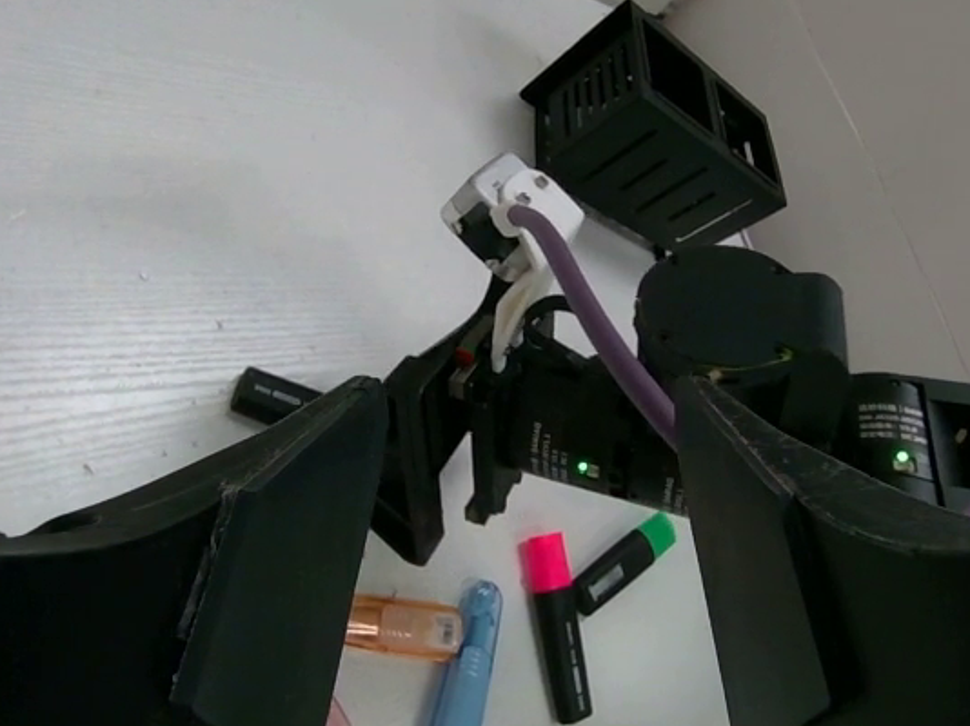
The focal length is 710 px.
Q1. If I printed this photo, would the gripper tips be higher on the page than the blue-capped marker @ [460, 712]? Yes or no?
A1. Yes

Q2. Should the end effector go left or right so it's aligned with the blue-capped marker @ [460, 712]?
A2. Left

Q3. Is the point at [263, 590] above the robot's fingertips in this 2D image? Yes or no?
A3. No

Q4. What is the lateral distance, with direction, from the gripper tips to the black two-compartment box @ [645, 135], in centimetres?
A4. Right: 7.3 cm

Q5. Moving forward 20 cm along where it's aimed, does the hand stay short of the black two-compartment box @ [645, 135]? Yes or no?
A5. Yes

